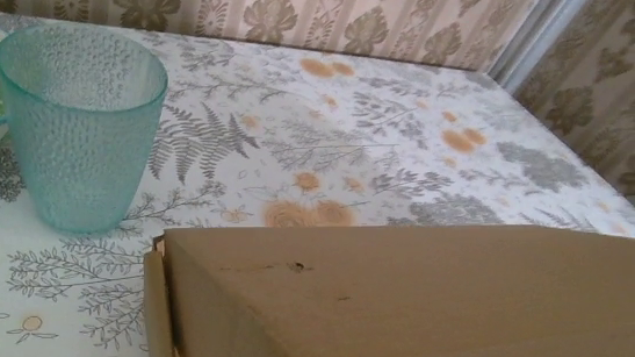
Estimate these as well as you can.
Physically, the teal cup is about 11.2 cm in length.
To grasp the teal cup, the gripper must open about 6.9 cm.
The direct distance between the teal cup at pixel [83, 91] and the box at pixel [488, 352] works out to 25.2 cm.
